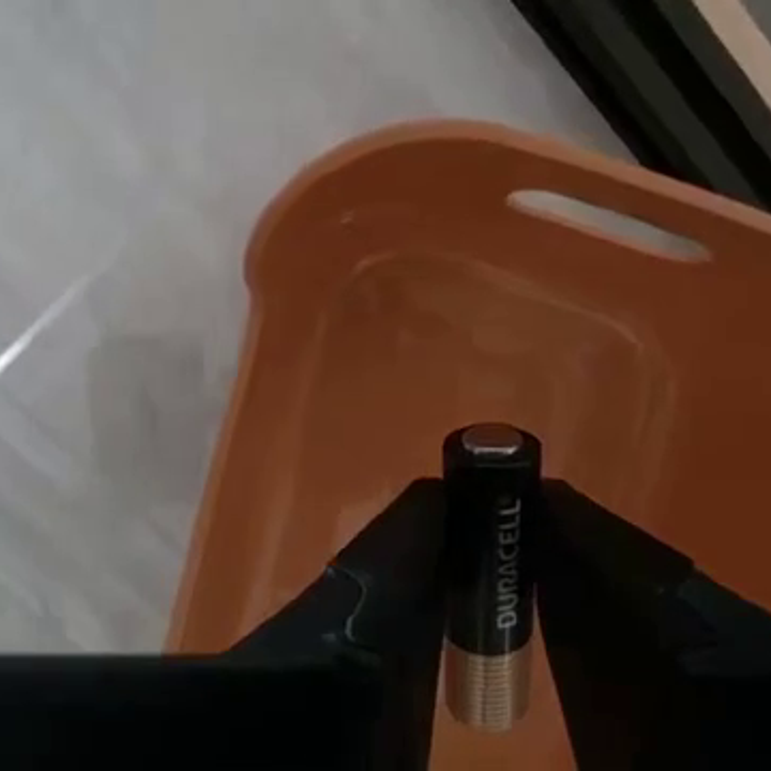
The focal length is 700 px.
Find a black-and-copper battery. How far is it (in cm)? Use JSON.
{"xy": [487, 566], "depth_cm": 9.2}
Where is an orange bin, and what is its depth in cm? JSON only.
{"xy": [752, 493], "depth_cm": 13.1}
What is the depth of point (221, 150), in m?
0.14
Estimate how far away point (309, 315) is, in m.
0.14
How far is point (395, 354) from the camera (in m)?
0.15
